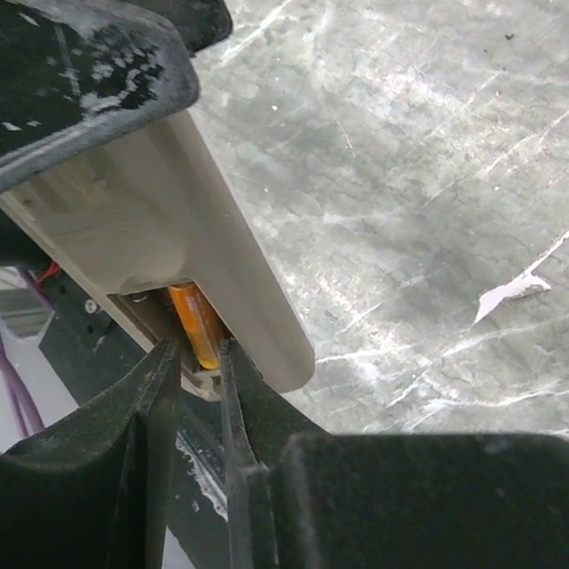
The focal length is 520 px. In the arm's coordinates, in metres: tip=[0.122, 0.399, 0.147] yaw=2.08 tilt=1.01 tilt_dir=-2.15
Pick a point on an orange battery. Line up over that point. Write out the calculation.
Orange battery: pixel (199, 319)
Where the gripper would land: (369, 314)
Offset right in the image ≈ 0.007 m (measured in the arm's xy plane; from this camera angle, the point appears left of the landing spot)
Offset up in the image ≈ 0.009 m
Image right, in the arm's axes = (cos(yaw), sin(yaw)) = (cos(2.08), sin(2.08)) = (-0.487, 0.873)
Image up, in the arm's axes = (-sin(yaw), cos(yaw)) = (-0.873, -0.487)
Move = offset right · image right + offset up · image up = 0.007 · (-0.487, 0.873) + 0.009 · (-0.873, -0.487) = (-0.011, 0.002) m
Target = tip + move = (0.122, 0.399) + (-0.011, 0.002) = (0.111, 0.401) m
Length of the move = √((-0.011)² + 0.002²) = 0.011 m
Already lined up (within 0.02 m)? 0.011 < 0.02, so yes
